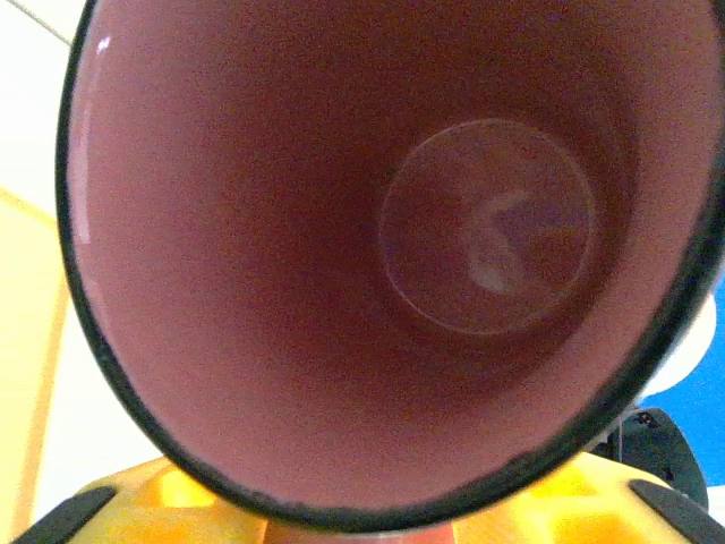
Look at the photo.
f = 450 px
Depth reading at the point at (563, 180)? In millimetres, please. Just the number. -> 123
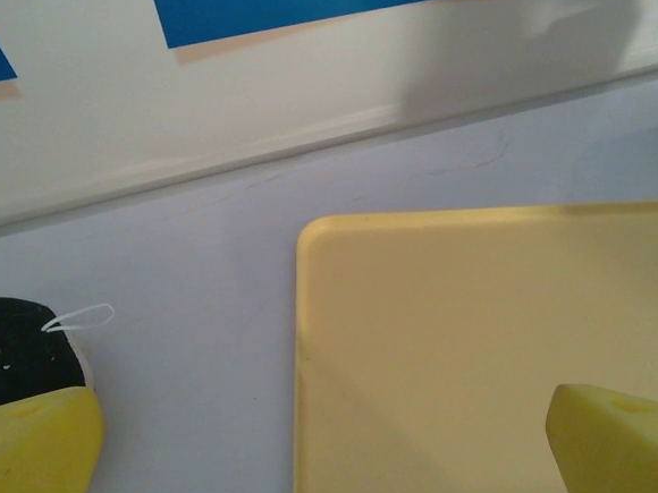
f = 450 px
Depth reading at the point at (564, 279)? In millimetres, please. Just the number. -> 362
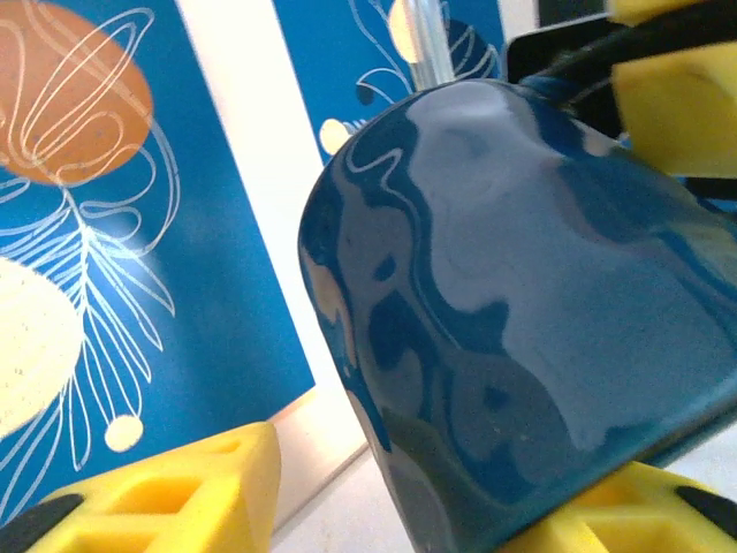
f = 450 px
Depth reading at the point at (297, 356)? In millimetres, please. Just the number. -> 607
